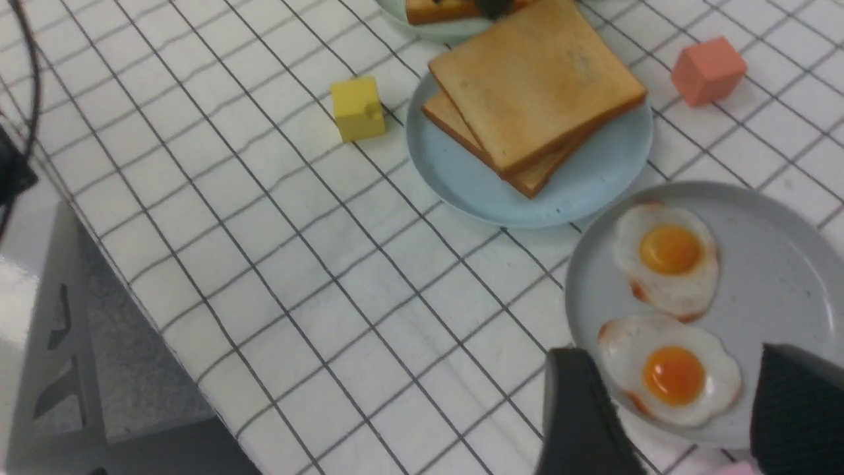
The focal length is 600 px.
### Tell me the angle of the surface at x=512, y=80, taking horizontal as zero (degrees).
10

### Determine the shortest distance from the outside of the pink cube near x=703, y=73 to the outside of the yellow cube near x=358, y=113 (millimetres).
230

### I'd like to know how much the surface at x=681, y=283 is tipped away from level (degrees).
4

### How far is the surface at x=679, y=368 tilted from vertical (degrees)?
87

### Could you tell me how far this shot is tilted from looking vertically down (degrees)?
27

